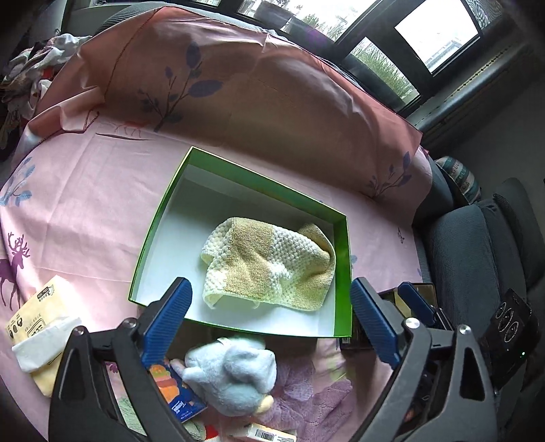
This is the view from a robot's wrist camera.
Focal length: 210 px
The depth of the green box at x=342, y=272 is 0.308 meters.
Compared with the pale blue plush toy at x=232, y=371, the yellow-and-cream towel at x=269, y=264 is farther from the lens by 0.123 meters.
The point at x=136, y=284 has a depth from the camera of 0.160 meters.
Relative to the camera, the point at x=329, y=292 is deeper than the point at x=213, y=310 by 0.073 meters.
